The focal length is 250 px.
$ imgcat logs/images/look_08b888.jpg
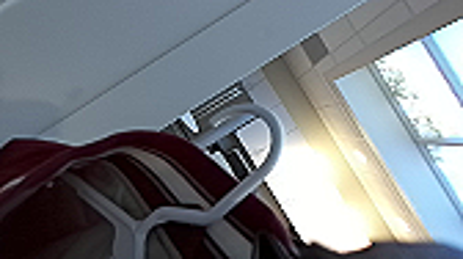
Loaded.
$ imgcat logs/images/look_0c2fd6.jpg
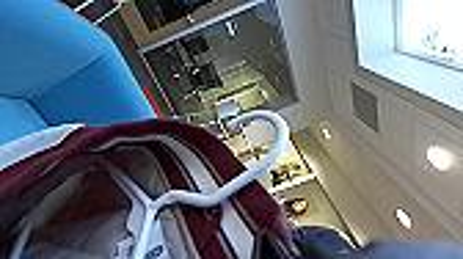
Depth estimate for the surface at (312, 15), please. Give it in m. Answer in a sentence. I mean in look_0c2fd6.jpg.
The camera sees the surface at (312, 15) at a depth of 3.14 meters.
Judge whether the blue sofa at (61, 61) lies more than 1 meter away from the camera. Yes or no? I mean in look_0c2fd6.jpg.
no
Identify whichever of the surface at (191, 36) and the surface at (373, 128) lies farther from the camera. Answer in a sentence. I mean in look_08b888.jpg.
Comparing the surface at (191, 36) with the surface at (373, 128), the object at greater depth is the surface at (373, 128).
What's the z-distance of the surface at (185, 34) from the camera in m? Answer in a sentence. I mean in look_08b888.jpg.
The distance between the lens and the surface at (185, 34) is 0.44 meters.
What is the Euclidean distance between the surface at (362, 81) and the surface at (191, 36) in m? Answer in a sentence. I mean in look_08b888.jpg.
distance from the surface at (362, 81) to the surface at (191, 36) is roughly 3.18 meters
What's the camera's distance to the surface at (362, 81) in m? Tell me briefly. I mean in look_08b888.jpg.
The surface at (362, 81) is at a depth of 3.06 meters.
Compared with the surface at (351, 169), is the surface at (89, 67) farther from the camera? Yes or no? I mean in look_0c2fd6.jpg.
no
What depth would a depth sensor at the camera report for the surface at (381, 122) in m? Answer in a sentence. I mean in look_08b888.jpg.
The z-distance from the camera to the surface at (381, 122) is 3.16 meters.
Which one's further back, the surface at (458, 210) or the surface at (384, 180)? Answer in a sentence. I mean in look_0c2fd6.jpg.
Comparing the surface at (384, 180) and the surface at (458, 210), the more distant object is the surface at (384, 180).
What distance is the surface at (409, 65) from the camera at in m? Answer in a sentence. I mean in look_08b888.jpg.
The surface at (409, 65) lies at roughly 2.54 meters from the camera.
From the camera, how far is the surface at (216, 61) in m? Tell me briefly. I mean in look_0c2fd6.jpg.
The depth of the surface at (216, 61) is 3.55 meters.
